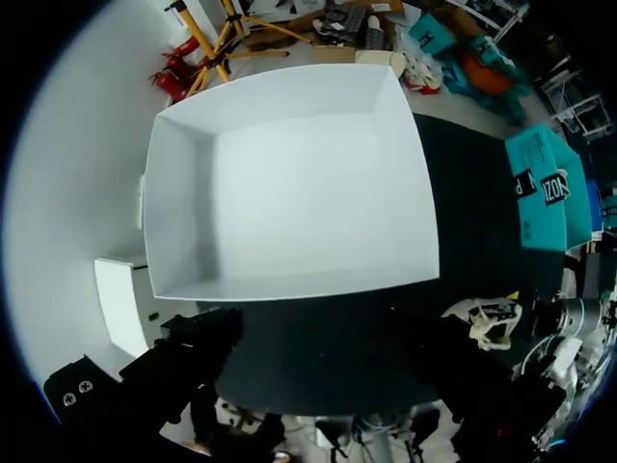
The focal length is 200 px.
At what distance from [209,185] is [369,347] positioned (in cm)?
44.1

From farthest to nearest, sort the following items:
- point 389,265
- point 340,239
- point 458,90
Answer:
point 458,90
point 340,239
point 389,265

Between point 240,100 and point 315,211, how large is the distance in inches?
9.09

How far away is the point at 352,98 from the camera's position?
0.955ft

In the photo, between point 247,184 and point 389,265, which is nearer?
point 389,265

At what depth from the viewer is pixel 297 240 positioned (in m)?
0.345

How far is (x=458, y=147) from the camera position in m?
0.337

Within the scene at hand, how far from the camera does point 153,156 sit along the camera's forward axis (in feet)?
0.764

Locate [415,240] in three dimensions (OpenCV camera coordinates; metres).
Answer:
(0.131, 0.005, 0.242)

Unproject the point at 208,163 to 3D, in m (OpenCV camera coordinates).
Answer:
(-0.210, -0.146, 0.350)

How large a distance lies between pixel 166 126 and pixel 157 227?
0.590 feet

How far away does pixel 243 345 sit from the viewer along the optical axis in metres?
0.352

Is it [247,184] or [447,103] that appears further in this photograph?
[447,103]

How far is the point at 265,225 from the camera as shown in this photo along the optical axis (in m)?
0.347

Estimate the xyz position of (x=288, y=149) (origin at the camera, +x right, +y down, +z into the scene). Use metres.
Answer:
(-0.045, -0.157, 0.344)

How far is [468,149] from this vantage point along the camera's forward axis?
0.336 m

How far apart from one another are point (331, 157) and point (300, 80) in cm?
14.8

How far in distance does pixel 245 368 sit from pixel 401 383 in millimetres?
347

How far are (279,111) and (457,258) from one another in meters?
0.444

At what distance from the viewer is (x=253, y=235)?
1.140 feet

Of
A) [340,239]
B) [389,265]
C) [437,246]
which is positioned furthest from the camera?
[340,239]

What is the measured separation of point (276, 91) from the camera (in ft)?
0.836
